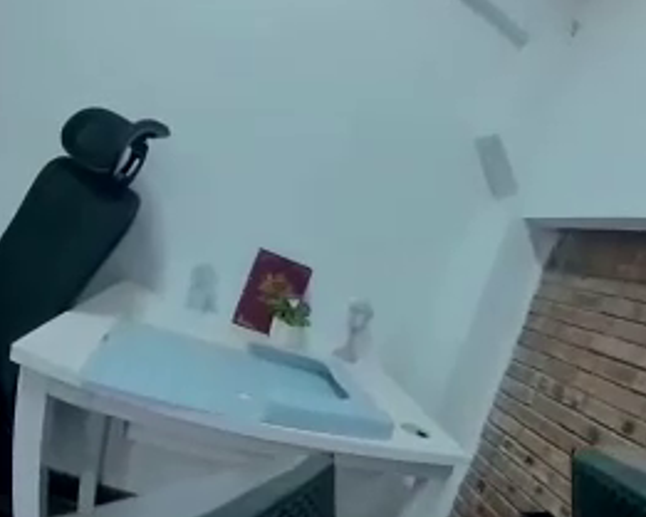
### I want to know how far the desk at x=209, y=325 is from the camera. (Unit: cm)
approx. 97.6 cm

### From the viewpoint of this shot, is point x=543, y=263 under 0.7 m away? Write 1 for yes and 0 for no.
0

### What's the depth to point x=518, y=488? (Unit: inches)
approx. 34.4 in

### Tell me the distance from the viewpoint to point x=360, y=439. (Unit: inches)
approx. 23.8 in

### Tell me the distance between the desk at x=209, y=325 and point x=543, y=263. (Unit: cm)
approx. 105.5 cm

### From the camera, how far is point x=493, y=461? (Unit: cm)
approx. 101.0 cm

